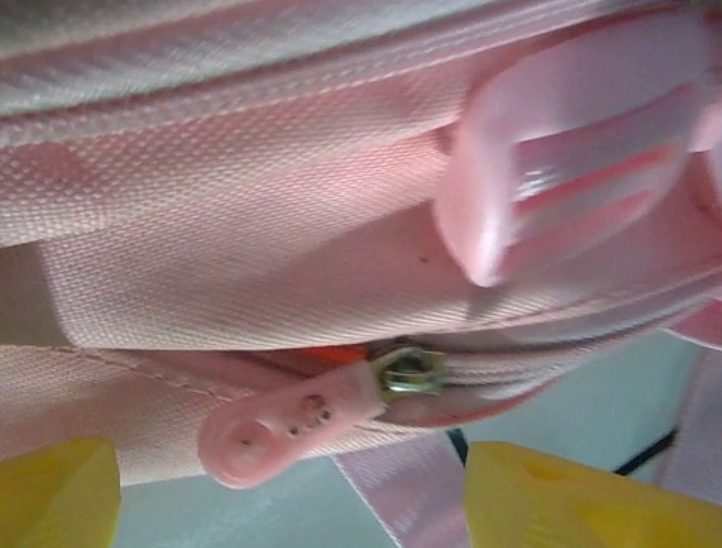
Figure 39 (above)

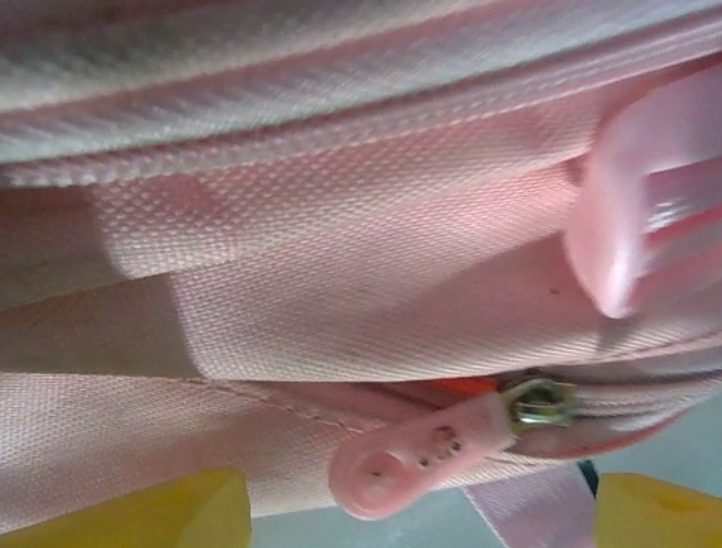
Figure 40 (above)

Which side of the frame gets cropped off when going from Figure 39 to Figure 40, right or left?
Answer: right
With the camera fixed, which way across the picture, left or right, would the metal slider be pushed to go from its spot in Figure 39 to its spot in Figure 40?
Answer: right
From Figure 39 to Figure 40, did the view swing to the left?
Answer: yes
